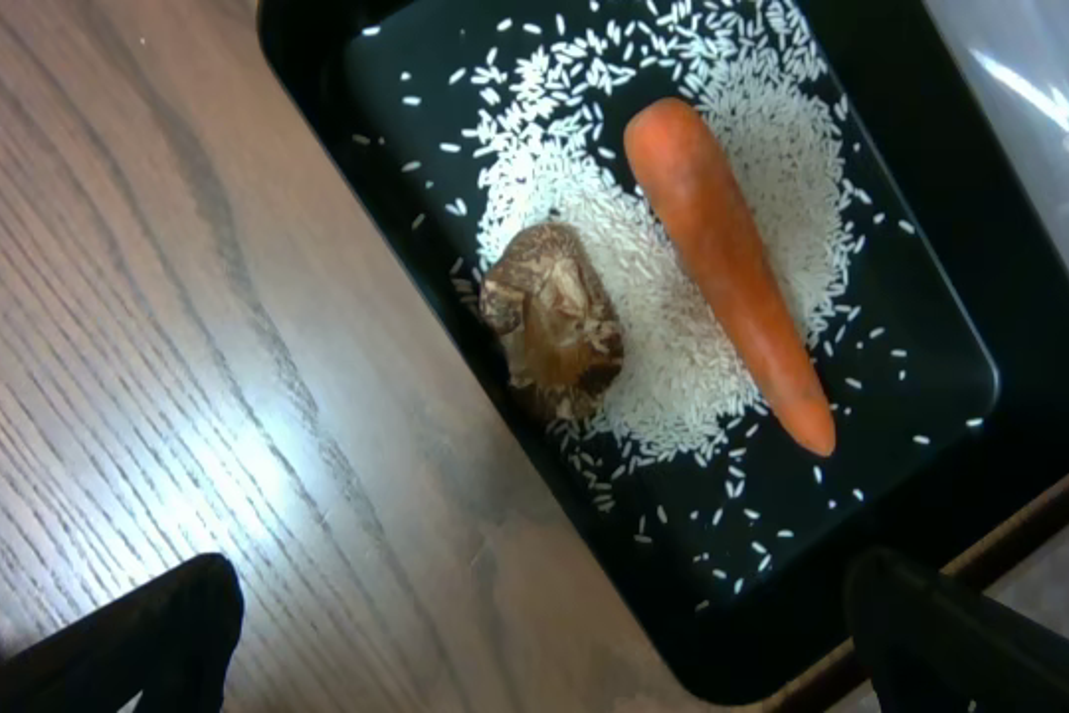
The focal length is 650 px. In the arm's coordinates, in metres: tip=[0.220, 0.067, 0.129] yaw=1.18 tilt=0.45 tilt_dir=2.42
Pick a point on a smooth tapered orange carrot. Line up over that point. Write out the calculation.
Smooth tapered orange carrot: at (680, 161)
Going straight down, the gripper lands at: (482, 435)
Offset right in the picture ≈ 0.062 m
Offset up in the picture ≈ 0.094 m
Picture right, in the arm's axes = (cos(yaw), sin(yaw)) = (cos(1.18), sin(1.18)) = (0.381, 0.925)
Picture up, in the arm's axes = (-sin(yaw), cos(yaw)) = (-0.925, 0.381)
Move = offset right × picture right + offset up × picture up = 0.062 × (0.381, 0.925) + 0.094 × (-0.925, 0.381) = (-0.063, 0.093) m
Target = tip + move = (0.220, 0.067) + (-0.063, 0.093) = (0.157, 0.160) m
Length of the move = √((-0.063)² + 0.093²) = 0.112 m
Lined up before the move (within 0.02 m)? 0.112 ≥ 0.02, so no
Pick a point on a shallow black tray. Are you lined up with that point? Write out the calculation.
Shallow black tray: at (996, 333)
Going straight down, the gripper lands at: (482, 435)
Offset right in the picture ≈ 0.200 m
Offset up in the picture ≈ 0.040 m
Picture right, in the arm's axes = (cos(yaw), sin(yaw)) = (cos(1.18), sin(1.18)) = (0.381, 0.925)
Picture up, in the arm's axes = (-sin(yaw), cos(yaw)) = (-0.925, 0.381)
Move = offset right × picture right + offset up × picture up = 0.200 × (0.381, 0.925) + 0.040 × (-0.925, 0.381) = (0.039, 0.200) m
Target = tip + move = (0.220, 0.067) + (0.039, 0.200) = (0.259, 0.267) m
Length of the move = √(0.039² + 0.200²) = 0.204 m
Lined up (within 0.02 m)? 0.204 ≥ 0.02, so no
